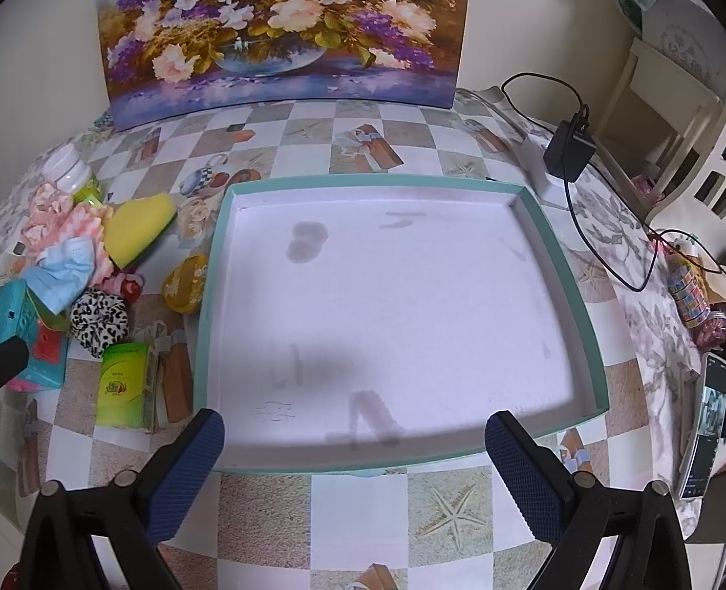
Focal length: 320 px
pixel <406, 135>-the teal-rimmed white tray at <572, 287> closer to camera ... The teal-rimmed white tray at <572, 287>.
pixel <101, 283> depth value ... 19.5cm.
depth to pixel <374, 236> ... 26.7cm.
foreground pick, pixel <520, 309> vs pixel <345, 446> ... Pixel <345, 446>.
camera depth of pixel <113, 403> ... 16.0cm.
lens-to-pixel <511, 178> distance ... 33.8cm.
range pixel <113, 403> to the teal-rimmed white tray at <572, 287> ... 37.4cm.
